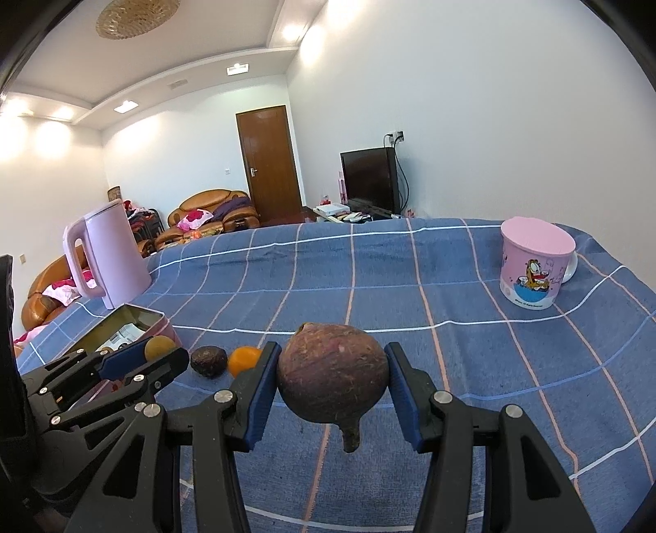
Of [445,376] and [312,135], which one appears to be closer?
[445,376]

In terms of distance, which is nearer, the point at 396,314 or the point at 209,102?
the point at 396,314

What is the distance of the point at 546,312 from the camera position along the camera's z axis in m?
0.21

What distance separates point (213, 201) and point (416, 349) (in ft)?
13.02

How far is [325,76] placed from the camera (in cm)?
203.9

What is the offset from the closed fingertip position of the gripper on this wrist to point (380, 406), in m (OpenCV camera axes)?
(0.036, 0.055, 0.038)

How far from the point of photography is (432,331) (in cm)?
23.0

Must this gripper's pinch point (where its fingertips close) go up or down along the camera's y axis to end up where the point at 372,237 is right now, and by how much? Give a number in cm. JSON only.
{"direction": "up", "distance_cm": 10.2}

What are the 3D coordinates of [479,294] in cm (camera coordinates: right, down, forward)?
(18.5, 1.5, 27.3)

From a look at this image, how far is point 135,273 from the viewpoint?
0.42 m

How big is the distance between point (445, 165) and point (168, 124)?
14.172 feet

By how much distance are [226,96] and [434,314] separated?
4696 millimetres

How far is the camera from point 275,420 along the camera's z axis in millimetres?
171

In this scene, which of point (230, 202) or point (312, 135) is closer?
point (312, 135)

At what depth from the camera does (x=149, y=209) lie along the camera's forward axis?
3.34 m

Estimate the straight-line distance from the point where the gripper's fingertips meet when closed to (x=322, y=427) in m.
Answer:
0.08

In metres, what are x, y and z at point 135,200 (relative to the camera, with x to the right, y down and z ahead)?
(-3.368, -1.409, 3.208)

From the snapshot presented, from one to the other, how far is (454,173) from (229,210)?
304.3cm

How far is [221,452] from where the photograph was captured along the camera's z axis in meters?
0.05

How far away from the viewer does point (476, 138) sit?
2.907 feet

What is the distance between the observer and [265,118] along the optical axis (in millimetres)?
3539

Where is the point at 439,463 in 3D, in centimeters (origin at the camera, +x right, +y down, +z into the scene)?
(2.6, 4.4, 4.5)

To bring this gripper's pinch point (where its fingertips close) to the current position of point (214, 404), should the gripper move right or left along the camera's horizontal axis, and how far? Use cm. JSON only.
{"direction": "left", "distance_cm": 3.8}

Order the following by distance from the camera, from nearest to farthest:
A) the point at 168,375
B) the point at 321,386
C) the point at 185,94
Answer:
the point at 321,386, the point at 168,375, the point at 185,94

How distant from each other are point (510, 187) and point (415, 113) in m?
0.76

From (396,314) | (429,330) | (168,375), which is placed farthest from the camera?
(396,314)

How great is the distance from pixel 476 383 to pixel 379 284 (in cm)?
19.0
